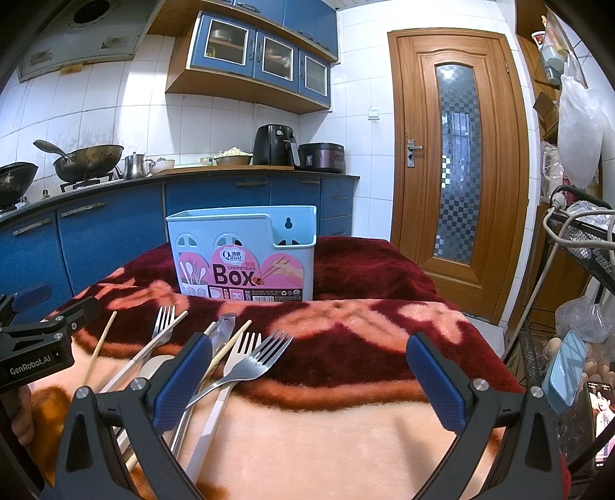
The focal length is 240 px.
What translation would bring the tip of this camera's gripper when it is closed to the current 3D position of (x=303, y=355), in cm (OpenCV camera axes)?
(-0.5, 3.7, 5.8)

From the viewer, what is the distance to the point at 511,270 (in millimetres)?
1011

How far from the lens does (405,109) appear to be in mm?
1153

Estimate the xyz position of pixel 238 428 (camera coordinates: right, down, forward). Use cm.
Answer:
(-4.3, 10.0, 11.6)

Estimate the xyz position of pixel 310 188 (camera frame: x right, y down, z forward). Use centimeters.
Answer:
(1.0, -41.5, 119.8)

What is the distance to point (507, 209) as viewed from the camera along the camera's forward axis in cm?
95.2

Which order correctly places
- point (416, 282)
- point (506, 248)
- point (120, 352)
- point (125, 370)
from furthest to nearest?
point (506, 248)
point (416, 282)
point (120, 352)
point (125, 370)

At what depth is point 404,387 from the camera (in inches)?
5.83

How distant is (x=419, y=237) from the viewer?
1.369 m

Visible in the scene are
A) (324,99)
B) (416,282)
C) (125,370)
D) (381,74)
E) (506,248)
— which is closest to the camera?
(125,370)

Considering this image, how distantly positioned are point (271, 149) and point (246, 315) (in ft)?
3.800

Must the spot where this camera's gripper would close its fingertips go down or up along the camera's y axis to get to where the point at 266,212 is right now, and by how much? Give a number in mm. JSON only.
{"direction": "up", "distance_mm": 110}

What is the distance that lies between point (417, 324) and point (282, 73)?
4.840ft

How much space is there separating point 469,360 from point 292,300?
0.688 feet

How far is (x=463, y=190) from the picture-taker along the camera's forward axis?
111.7 centimetres

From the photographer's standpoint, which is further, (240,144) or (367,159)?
(367,159)

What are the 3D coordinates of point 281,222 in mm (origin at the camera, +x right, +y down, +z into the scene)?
(-36, -59, 310)

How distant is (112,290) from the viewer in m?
0.275

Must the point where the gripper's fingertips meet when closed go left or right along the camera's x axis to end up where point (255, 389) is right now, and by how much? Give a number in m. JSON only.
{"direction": "left", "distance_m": 0.039}

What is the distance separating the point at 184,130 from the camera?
3.324 ft

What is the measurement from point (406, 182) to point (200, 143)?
126.0cm

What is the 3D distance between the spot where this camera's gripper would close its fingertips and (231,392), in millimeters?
79

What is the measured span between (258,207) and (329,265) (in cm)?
15.3

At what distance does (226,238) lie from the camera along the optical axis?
25.6 centimetres

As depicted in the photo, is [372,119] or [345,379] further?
[372,119]

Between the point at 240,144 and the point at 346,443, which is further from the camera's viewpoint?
the point at 240,144

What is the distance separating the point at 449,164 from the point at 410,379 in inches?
55.57
